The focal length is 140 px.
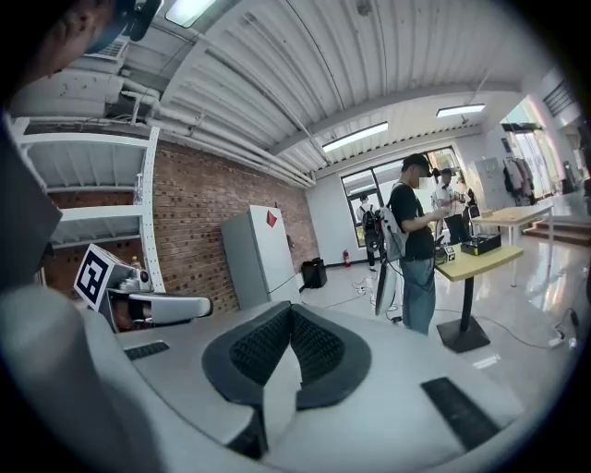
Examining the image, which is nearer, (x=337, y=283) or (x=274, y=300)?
(x=274, y=300)

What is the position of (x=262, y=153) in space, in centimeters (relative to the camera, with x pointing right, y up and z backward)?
(-43.8, 120.5, -187.9)

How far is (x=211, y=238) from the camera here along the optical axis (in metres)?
1.428

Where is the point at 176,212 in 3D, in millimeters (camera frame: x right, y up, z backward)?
(-1139, 214, -1135)

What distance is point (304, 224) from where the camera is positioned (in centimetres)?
351.7

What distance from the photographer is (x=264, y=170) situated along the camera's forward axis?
2382 millimetres

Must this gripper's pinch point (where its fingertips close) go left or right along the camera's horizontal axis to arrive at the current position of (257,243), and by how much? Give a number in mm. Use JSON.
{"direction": "left", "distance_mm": 305}

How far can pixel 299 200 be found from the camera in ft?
11.747

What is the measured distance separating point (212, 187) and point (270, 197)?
113.8 centimetres

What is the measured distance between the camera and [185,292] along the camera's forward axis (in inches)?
41.73

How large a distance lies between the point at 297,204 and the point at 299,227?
620 mm

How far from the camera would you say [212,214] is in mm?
1486

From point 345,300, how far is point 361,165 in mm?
3453

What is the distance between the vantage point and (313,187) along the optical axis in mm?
3976

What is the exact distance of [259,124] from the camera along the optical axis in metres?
1.693

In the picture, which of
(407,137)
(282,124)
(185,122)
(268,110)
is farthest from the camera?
(407,137)

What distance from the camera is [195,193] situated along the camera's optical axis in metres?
1.332

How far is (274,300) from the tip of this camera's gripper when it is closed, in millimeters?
1262

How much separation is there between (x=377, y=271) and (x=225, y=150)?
11.126 feet

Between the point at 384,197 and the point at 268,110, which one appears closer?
the point at 268,110

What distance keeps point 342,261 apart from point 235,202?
3125 millimetres

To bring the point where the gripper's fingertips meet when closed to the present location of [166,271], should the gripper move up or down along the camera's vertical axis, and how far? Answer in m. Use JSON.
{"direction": "down", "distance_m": 0.272}

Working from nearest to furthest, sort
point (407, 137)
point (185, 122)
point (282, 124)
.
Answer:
1. point (185, 122)
2. point (282, 124)
3. point (407, 137)

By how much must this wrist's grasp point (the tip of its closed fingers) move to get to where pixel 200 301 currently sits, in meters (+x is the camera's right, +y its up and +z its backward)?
(-0.105, -0.030, -0.037)

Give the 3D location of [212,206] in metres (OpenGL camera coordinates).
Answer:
(-0.942, 0.334, -1.507)

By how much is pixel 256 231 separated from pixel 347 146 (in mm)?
2997

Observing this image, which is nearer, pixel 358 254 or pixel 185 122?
pixel 185 122
